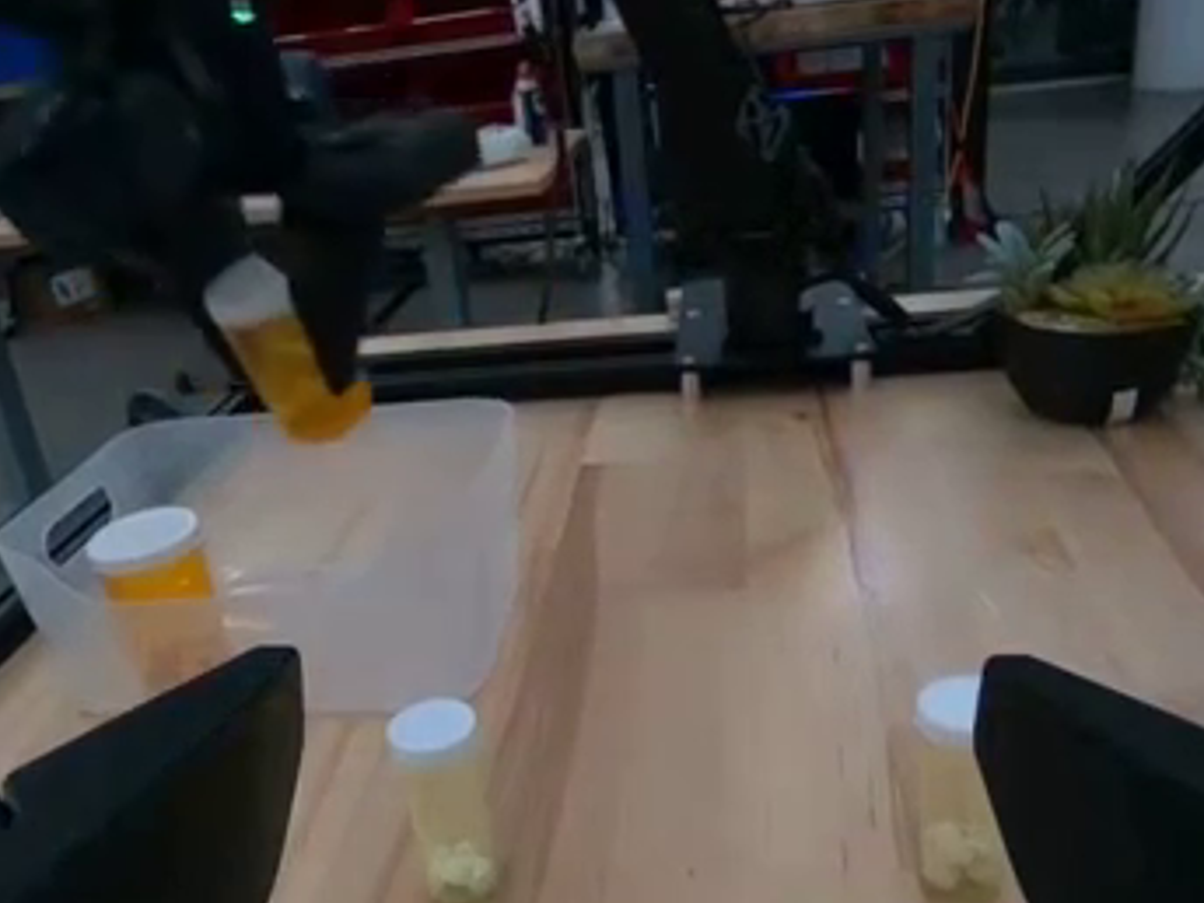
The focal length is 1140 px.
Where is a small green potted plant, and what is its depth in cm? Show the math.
Position in the image: (1118, 330)
Edges: (1065, 207), (1154, 409)
Size in pixels = sqrt((1154 - 1065)^2 + (409 - 207)^2) = 221 px
Physical size ≈ 12.1 cm
Distance = focal length * physical size / size in pixels = 1140 * 12.1 / 221 = 62.4 cm
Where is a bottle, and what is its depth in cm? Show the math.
Position in the image: (253, 313)
Edges: (221, 273), (346, 433)
Size in pixels = sqrt((346 - 221)^2 + (433 - 273)^2) = 203 px
Physical size ≈ 7.7 cm
Distance = focal length * physical size / size in pixels = 1140 * 7.7 / 203 = 43.2 cm
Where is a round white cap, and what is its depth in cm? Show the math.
Position in the image: (432, 729)
Edges: (386, 733), (474, 733)
Size in pixels = 474 - 386 = 88 px
Physical size ≈ 2.6 cm
Distance = focal length * physical size / size in pixels = 1140 * 2.6 / 88 = 33.7 cm
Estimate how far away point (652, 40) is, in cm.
60.3
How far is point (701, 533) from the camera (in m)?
0.55
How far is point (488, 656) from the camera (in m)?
0.47
